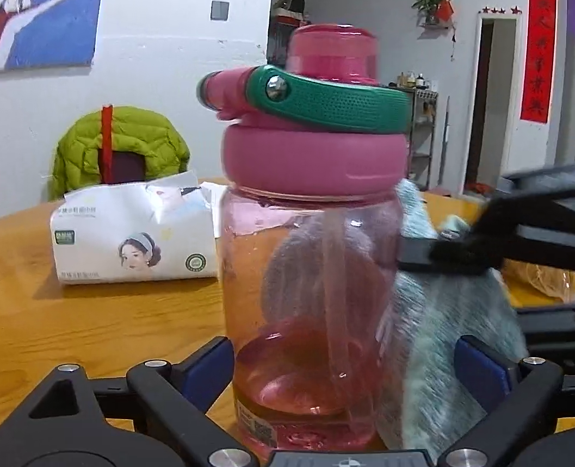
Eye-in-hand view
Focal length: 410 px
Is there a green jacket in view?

Yes.

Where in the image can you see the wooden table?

(x=20, y=313)

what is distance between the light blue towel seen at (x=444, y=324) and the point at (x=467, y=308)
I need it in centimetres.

1.3 cm.

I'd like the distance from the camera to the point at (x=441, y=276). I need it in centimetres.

16.5 cm.

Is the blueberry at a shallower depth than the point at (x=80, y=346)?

No blueberry in view, so I can't say.

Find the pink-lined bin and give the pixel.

I can't tell, because I don't see any pink-lined bin.

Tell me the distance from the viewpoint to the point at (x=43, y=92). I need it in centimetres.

122.3 cm.

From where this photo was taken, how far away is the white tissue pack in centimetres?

33.5 cm.

